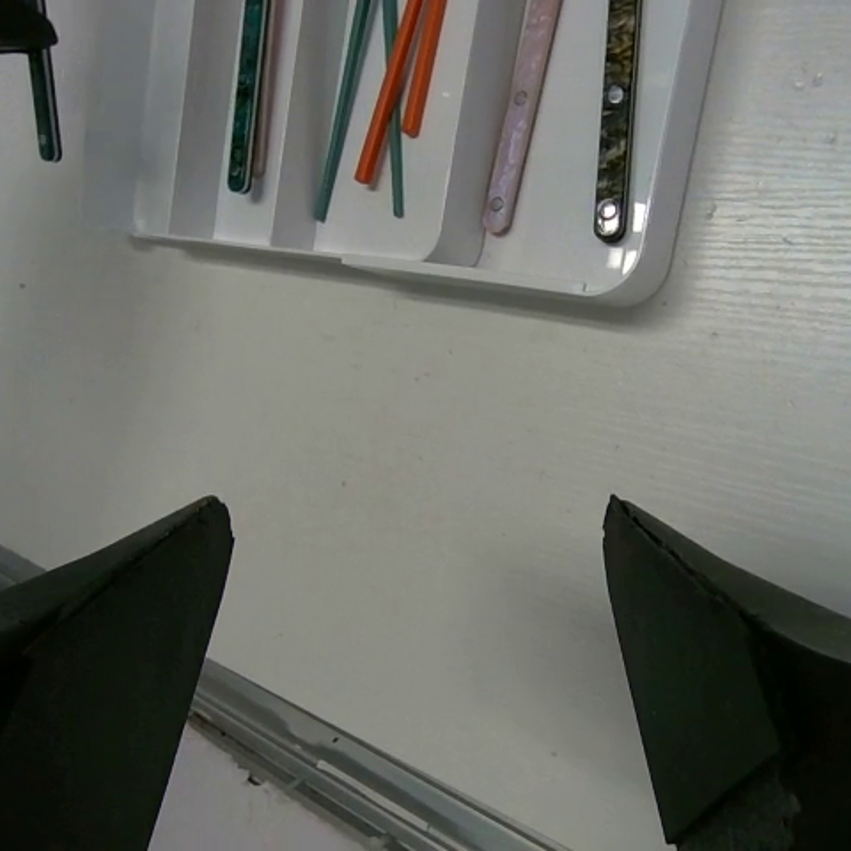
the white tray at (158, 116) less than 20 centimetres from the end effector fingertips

No

